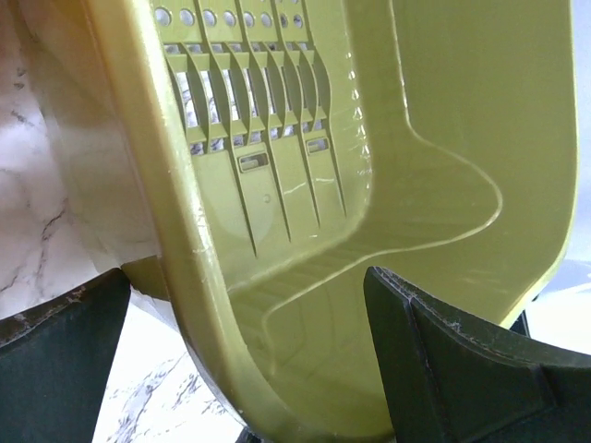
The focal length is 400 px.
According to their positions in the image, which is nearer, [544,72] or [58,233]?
[58,233]

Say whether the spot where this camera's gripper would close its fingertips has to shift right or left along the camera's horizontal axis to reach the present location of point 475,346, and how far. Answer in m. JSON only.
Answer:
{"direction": "right", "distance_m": 0.052}

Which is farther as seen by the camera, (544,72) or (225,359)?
(544,72)

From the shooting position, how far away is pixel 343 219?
30.0 centimetres

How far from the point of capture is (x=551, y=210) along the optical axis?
0.815ft

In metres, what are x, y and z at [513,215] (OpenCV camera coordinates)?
(0.136, -0.004, 0.258)

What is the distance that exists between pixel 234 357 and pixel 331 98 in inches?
9.78

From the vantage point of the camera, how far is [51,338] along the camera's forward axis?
8.8cm

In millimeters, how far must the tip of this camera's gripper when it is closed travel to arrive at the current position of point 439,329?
76

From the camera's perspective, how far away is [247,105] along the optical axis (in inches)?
10.24

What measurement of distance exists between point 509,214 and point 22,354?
26.5 centimetres

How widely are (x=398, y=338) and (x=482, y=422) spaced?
0.042 m

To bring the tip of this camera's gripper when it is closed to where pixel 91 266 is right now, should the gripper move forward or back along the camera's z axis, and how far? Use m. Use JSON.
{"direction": "forward", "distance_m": 0.070}

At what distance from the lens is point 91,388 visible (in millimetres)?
110

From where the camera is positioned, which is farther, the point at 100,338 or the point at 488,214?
the point at 488,214

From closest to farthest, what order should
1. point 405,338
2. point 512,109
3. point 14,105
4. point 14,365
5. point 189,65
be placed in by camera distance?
point 14,365
point 405,338
point 14,105
point 189,65
point 512,109

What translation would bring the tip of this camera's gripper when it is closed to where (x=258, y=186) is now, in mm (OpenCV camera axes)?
(-8, -43, 116)

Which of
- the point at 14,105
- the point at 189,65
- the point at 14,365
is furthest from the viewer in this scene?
the point at 189,65

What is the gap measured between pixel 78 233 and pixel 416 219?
0.715ft

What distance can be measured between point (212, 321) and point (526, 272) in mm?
191

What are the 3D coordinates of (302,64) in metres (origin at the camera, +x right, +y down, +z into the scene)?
(0.004, -0.113, 0.289)

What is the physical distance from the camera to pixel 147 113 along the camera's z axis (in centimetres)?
7.8

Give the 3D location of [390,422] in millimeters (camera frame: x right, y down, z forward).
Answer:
(29, 61, 123)

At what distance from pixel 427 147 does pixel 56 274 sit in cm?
25.9

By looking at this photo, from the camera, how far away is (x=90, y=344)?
10.9 centimetres

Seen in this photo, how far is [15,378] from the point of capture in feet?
0.248

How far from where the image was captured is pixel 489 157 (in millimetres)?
277
